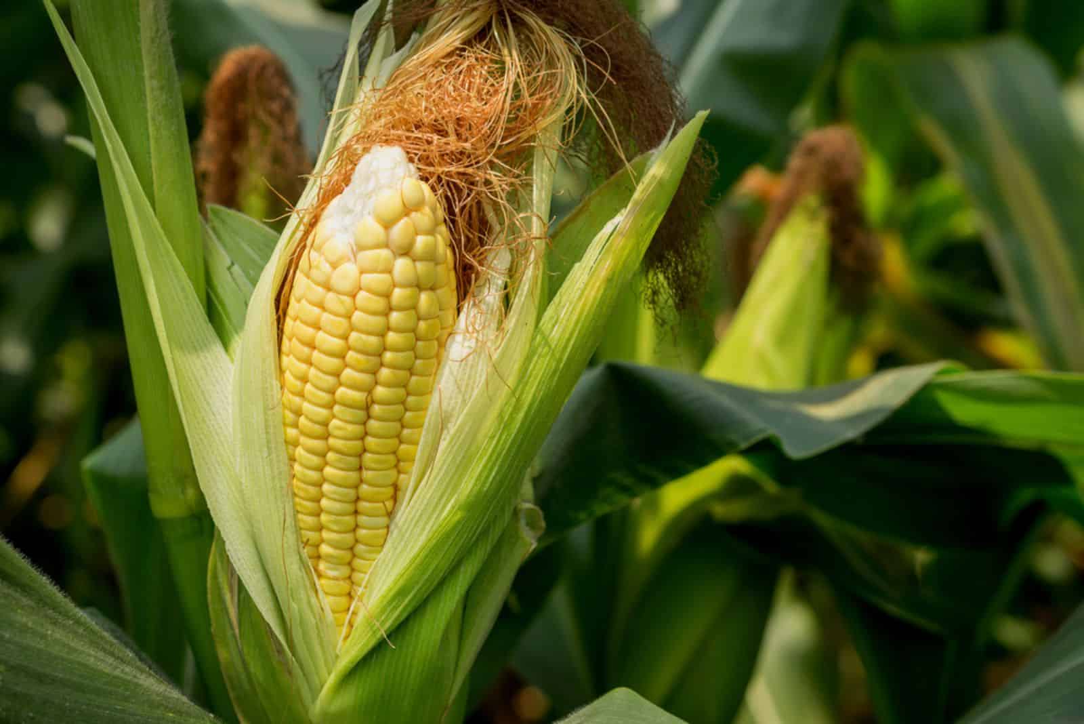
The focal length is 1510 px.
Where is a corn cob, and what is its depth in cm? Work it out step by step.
Position in the image: (362, 364)
Edges: (336, 624), (391, 146)
Size in pixels = sqrt((391 - 336)**2 + (624 - 146)**2) = 481 px
Real size ~ 15.0 cm
Distance = focal length * real size / size in pixels = 1510 * 15.0 / 481 = 47.1 cm
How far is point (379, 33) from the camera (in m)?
0.514
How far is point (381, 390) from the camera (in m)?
0.469
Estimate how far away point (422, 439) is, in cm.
47.4
